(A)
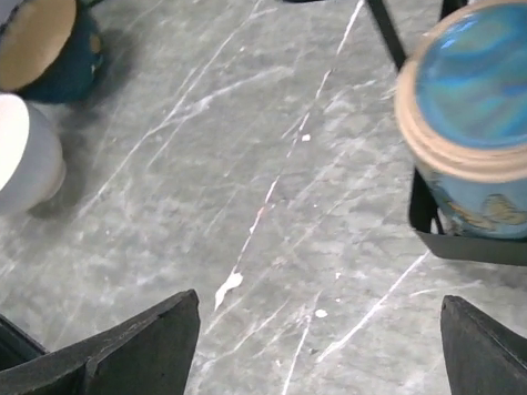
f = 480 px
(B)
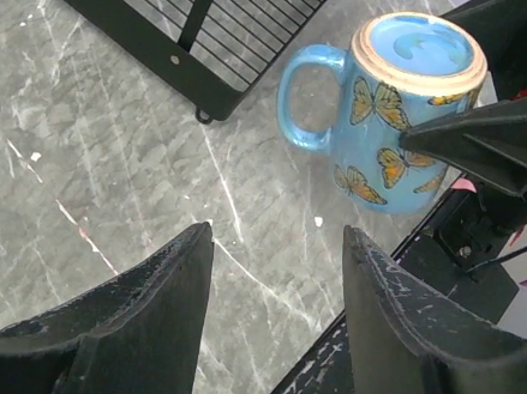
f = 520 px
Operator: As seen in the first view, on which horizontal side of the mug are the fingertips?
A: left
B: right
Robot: B: right
